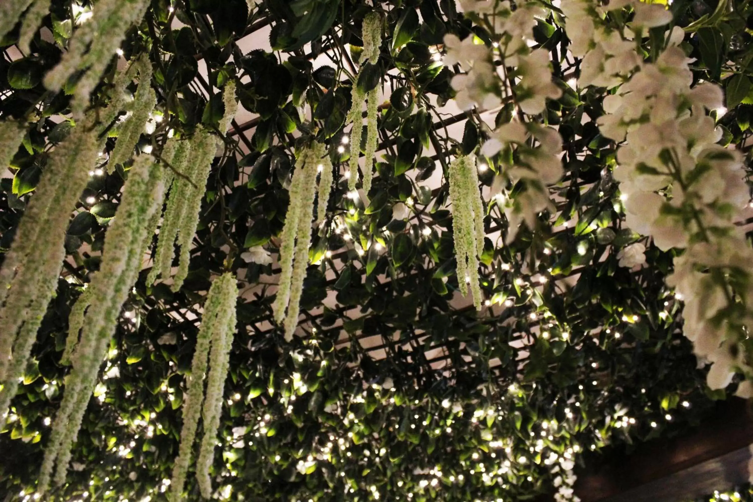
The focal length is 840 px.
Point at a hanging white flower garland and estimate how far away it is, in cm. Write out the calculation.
Location: (103, 308)
Endpoints: (43, 492), (151, 158)
Size in pixels = sqrt((151 - 43)^2 + (492 - 158)^2) = 351 px
Actual size ≈ 45.0 cm
Distance = focal length * actual size / size in pixels = 840 * 45.0 / 351 = 107.7 cm
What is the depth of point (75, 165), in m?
1.17
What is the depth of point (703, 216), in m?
0.96
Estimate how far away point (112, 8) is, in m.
1.01
